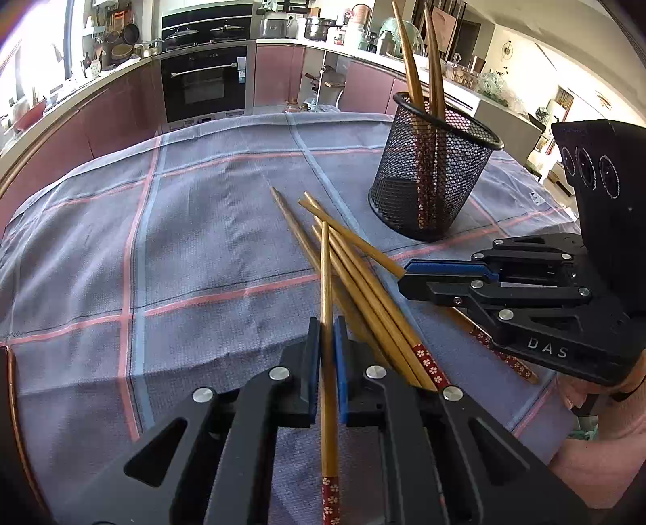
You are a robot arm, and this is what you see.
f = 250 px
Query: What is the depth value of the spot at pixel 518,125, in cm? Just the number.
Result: 62.0
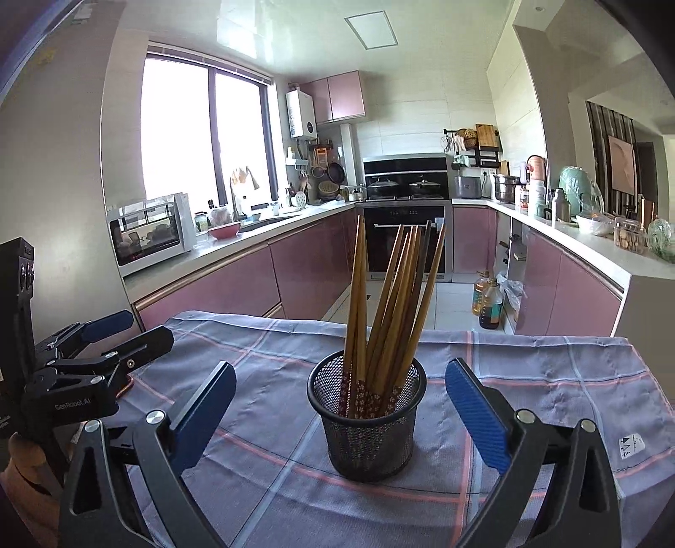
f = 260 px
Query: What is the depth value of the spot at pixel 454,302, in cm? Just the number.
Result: 195.9
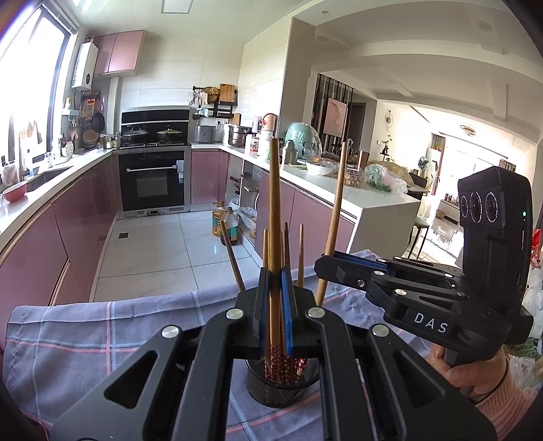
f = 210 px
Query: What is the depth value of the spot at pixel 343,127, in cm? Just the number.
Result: 363.1
